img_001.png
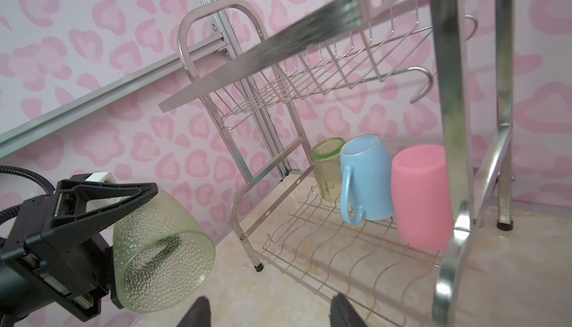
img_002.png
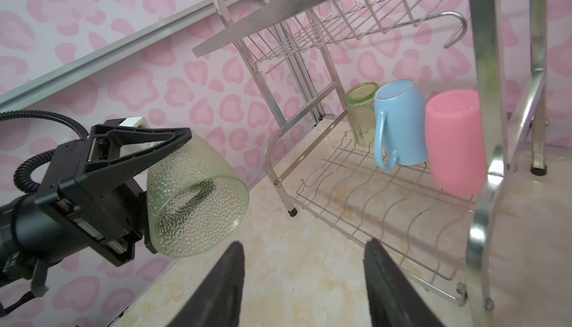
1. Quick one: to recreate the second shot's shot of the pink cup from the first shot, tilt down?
yes
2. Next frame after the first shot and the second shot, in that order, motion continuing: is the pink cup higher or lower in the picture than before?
higher
